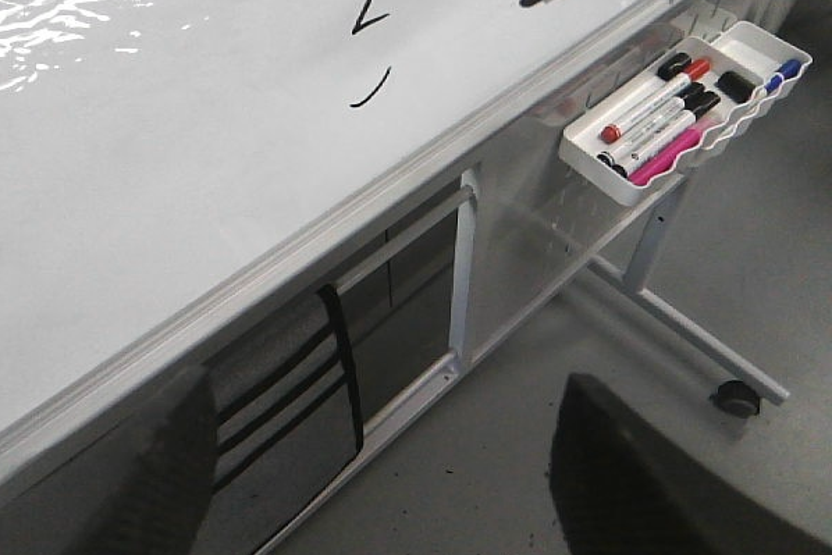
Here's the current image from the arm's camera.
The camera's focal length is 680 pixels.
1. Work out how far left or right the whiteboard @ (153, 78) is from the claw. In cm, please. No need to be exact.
left: 10 centimeters
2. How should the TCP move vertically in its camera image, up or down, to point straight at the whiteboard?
up
